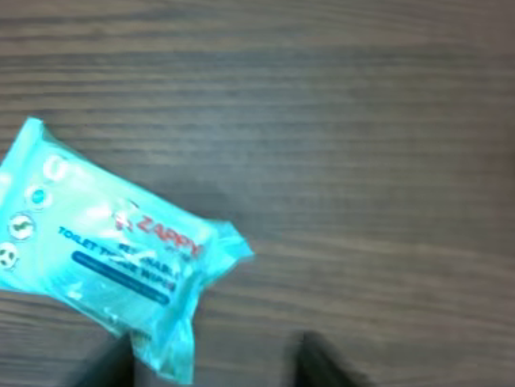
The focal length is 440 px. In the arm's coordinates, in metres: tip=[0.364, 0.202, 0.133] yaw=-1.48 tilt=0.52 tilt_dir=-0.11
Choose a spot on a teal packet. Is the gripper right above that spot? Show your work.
Teal packet: pixel (71, 236)
Spot straight below the gripper: (184, 284)
Gap right in the picture ≈ -0.054 m
Gap up in the picture ≈ 0.023 m
Picture right, in the arm's axes = (cos(yaw), sin(yaw)) = (cos(-1.48), sin(-1.48)) = (0.091, -0.996)
Picture up, in the arm's axes = (-sin(yaw), cos(yaw)) = (0.996, 0.091)
Move = gap right × picture right + gap up × picture up = -0.054 × (0.091, -0.996) + 0.023 × (0.996, 0.091) = (0.018, 0.056) m
Target = tip + move = (0.364, 0.202) + (0.018, 0.056) = (0.382, 0.258) m
Distance to move = √(0.018² + 0.056²) = 0.059 m
Lined up (within 0.02 m)? 0.059 ≥ 0.02, so no
